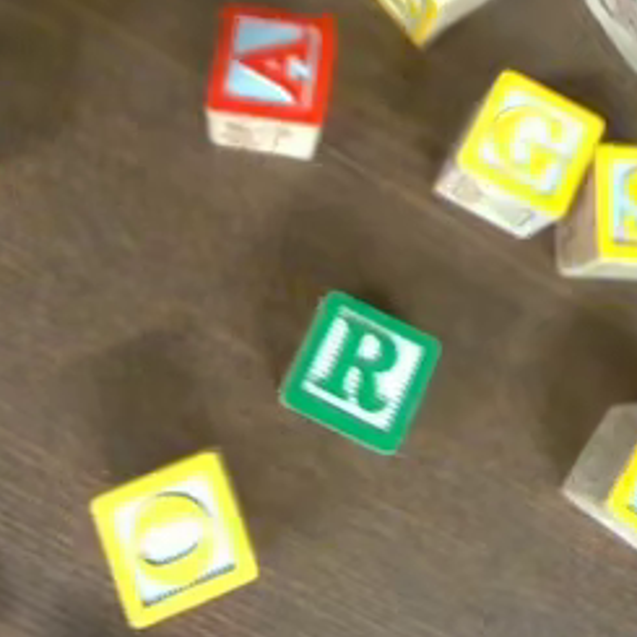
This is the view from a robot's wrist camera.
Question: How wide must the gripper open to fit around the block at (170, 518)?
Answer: Around 3.1cm across.

